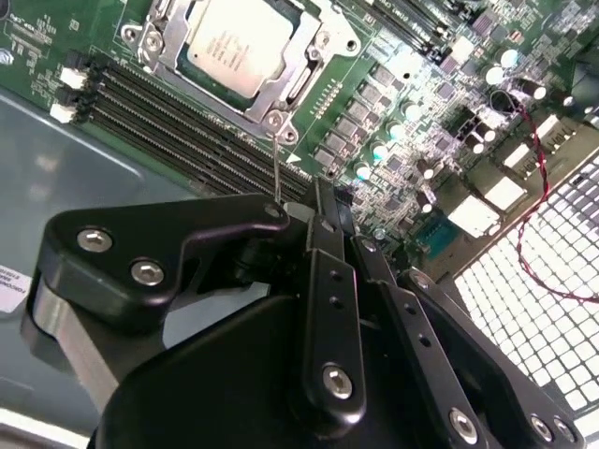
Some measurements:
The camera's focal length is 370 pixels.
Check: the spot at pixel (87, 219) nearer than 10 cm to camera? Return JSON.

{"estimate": true}

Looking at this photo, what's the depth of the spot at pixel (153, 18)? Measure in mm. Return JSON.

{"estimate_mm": 173}

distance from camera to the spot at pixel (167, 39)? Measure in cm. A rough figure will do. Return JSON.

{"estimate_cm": 18}

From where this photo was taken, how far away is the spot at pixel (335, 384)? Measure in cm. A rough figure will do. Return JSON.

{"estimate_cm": 6}

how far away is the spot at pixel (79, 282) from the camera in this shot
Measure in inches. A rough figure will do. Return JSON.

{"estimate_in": 3}

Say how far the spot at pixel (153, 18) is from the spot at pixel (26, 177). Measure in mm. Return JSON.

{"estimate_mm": 102}

